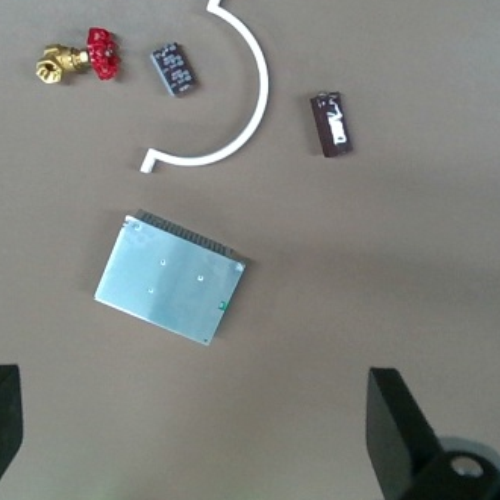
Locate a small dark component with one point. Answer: x=178, y=68
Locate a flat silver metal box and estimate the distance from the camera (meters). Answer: x=171, y=279, 0.60 meters
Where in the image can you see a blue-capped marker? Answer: not visible
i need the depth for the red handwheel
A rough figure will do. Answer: 0.56 meters
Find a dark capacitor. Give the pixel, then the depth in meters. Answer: x=334, y=123, 0.58 meters
